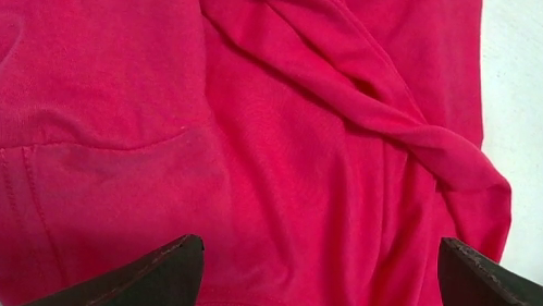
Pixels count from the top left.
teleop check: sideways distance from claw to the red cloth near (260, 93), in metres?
Approximately 0.034 metres to the left.
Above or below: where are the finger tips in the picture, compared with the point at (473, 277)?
In the picture, the finger tips are above the point at (473, 277).
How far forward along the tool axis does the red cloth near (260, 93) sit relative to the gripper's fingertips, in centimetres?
About 10.3 centimetres.
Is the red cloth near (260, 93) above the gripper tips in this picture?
Yes.
